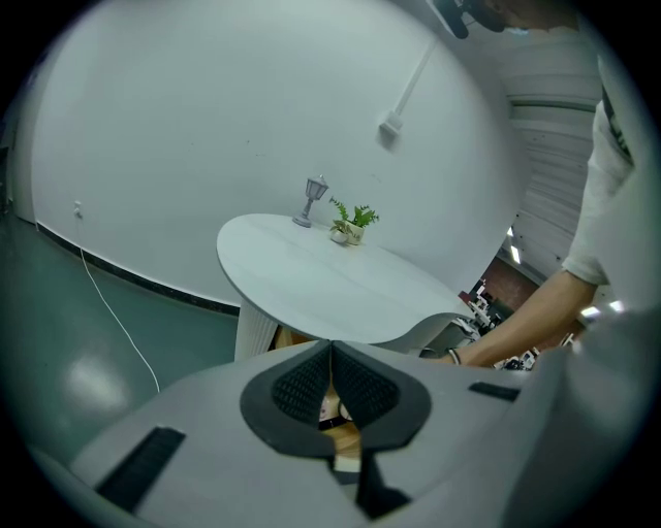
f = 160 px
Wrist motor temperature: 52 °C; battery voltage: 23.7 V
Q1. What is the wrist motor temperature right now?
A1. The wrist motor temperature is 52 °C.

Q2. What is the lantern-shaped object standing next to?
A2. It is standing next to the green potted plants.

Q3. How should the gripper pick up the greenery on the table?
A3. Gently, by the pot, keeping it upright.

Q4. Check whether the distance from the camera to the point at column 367, row 338 is below 48 cm. Answer yes or no.
A4. Yes

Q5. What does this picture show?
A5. A wide-angle view past a dark gripper shows a white table by a plain wall, with a few small decorations on it and a person's arm at the right.

